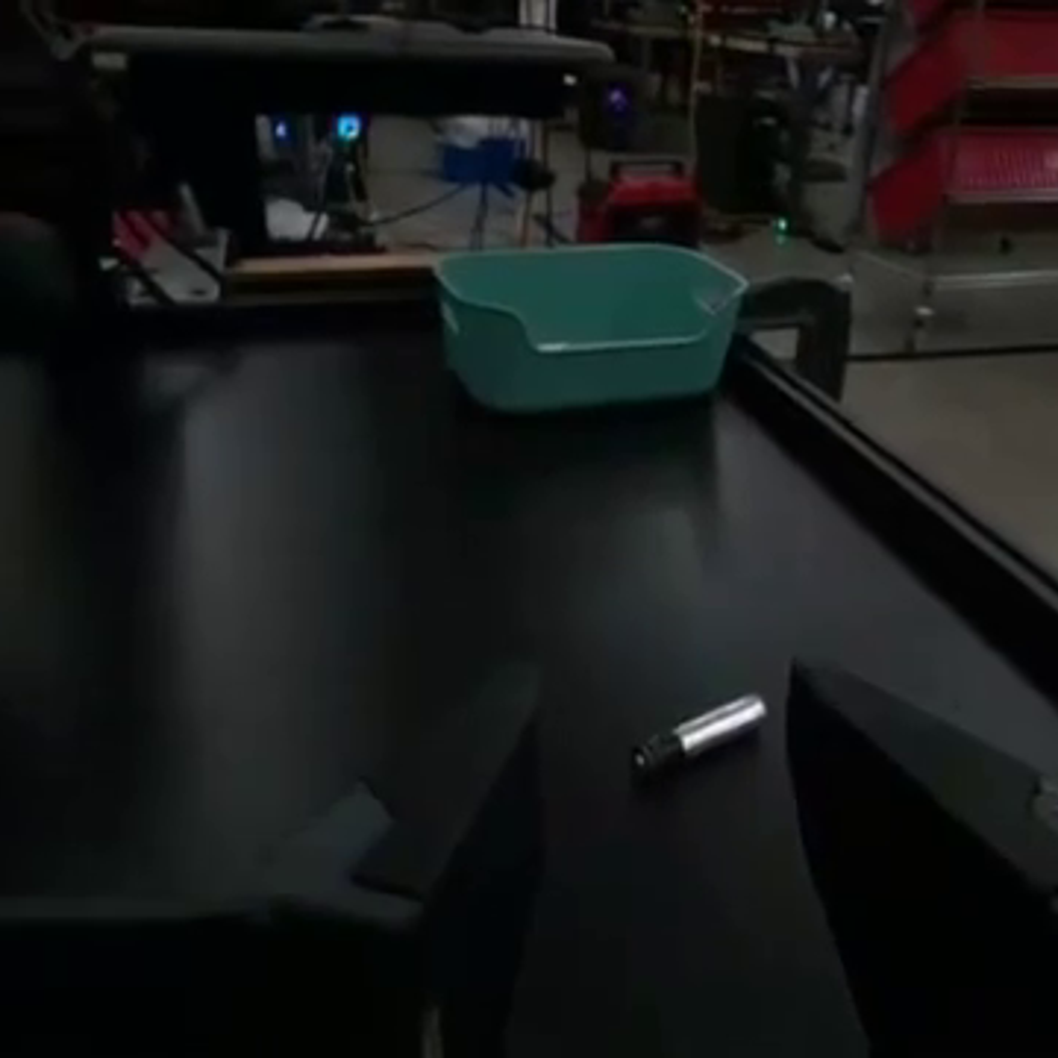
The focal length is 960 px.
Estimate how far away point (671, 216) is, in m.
3.466
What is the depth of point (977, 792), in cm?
7.2
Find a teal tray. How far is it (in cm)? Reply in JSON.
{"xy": [630, 310], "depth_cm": 56.9}
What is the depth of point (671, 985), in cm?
21.4
